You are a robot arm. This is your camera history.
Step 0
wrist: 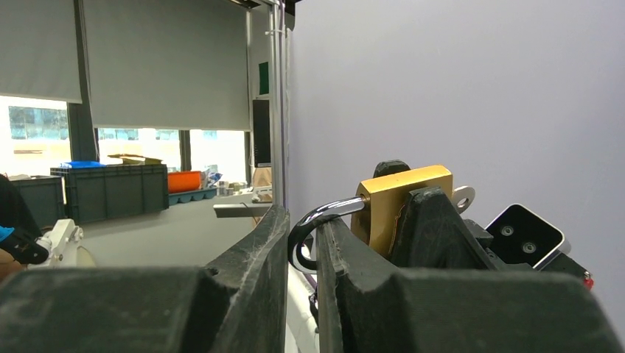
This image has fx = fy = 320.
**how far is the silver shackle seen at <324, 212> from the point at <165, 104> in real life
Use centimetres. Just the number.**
283

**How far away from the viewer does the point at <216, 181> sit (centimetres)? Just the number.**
299

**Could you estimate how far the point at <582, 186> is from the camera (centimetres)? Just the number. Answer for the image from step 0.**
44

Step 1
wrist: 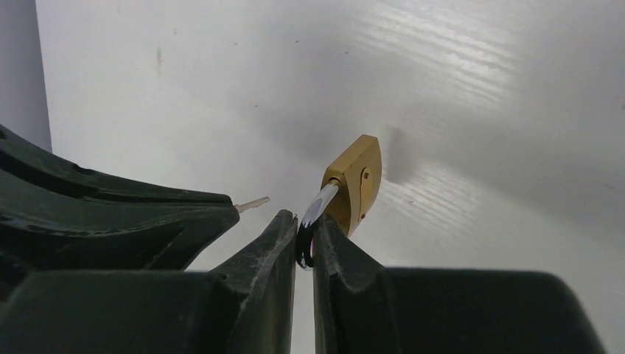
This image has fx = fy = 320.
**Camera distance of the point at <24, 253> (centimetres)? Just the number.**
10

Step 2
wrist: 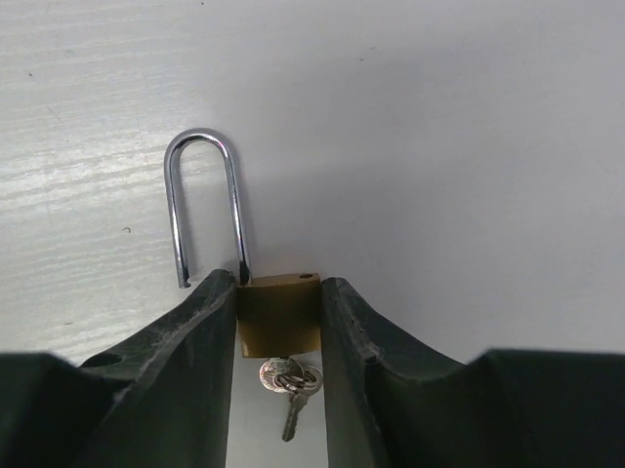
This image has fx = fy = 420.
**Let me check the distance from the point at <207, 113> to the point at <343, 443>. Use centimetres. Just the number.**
11

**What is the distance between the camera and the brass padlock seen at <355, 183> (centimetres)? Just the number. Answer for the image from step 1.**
15

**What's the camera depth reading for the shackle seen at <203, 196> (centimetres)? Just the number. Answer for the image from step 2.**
15

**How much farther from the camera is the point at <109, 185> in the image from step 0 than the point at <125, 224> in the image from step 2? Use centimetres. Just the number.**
188

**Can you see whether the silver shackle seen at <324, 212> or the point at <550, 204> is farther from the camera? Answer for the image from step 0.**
point at <550, 204>

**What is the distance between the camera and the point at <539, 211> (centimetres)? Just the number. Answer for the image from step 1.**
17

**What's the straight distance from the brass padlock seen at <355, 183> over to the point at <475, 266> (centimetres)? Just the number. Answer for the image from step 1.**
10

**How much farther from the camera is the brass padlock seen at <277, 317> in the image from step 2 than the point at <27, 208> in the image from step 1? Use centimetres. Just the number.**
4

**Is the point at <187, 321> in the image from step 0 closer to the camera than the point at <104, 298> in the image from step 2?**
yes

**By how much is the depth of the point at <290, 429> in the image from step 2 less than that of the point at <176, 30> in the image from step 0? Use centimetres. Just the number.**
247

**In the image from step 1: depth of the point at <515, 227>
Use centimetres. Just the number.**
18

